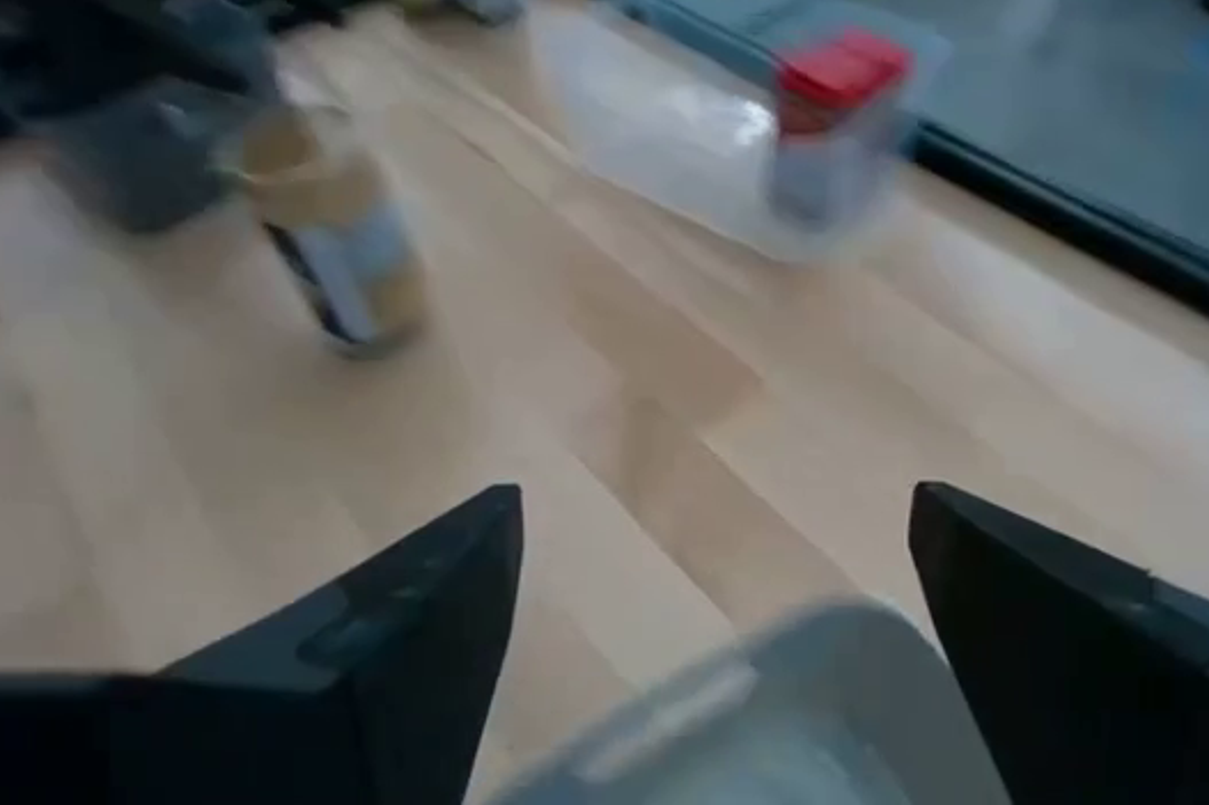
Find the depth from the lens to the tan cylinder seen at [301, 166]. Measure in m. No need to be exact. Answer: About 0.32m
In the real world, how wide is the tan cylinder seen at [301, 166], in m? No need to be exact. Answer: About 0.05m
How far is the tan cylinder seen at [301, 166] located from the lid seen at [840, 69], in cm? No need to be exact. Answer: About 26cm
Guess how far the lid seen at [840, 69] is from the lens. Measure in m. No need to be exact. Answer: About 0.38m
